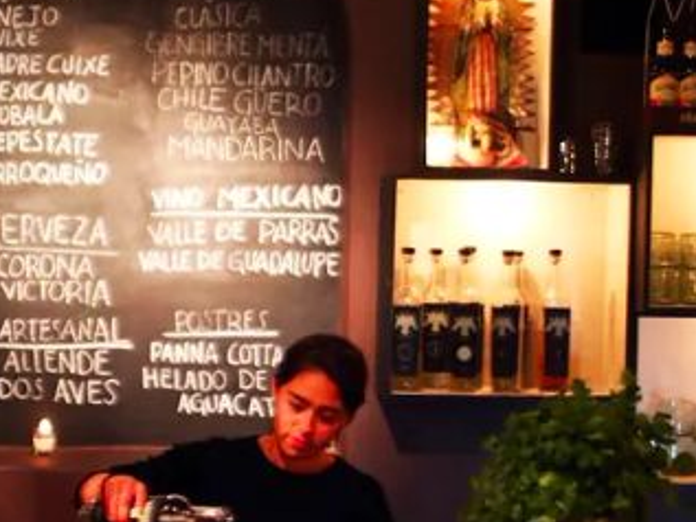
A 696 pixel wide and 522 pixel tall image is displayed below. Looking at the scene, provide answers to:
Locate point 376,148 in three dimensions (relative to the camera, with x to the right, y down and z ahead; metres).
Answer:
(0.08, -0.31, 4.70)

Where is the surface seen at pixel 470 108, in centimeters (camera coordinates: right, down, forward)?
(33, -41, 462)

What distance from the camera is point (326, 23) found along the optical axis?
490cm

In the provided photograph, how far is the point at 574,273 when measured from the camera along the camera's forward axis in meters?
4.80

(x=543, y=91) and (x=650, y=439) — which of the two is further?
(x=543, y=91)

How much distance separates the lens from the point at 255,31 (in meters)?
4.89

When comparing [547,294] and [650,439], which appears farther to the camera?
[547,294]

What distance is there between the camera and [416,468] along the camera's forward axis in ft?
15.5

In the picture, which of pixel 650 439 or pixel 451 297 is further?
pixel 451 297

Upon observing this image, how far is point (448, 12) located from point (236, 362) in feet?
3.80

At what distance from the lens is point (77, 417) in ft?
15.9

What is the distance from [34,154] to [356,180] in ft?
3.08

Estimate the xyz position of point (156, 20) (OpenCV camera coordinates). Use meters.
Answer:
(-0.55, -0.69, 4.86)

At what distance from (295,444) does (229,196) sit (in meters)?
1.37

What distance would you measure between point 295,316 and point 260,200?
349 mm

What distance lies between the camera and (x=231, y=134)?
4.87 meters

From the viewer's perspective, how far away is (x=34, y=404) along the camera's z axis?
15.9 ft

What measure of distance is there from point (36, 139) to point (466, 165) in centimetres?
124

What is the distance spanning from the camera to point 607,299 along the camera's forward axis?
4778mm

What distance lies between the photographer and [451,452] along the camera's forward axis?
15.5 feet

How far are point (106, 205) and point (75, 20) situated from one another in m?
0.53
